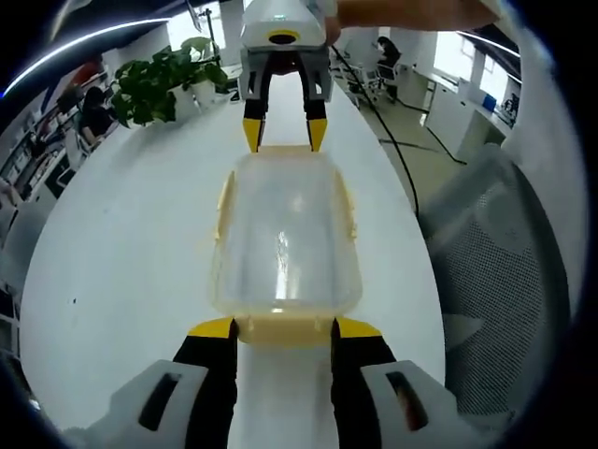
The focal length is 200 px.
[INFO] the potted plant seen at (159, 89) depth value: 34.2 centimetres
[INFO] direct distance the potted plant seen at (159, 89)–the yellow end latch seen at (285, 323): 60.5 centimetres
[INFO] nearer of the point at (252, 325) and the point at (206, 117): the point at (252, 325)
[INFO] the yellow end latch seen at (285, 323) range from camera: 10.6 centimetres
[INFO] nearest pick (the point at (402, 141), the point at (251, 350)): the point at (251, 350)
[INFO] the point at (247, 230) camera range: 20.8 centimetres
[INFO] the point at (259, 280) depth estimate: 18.0 centimetres
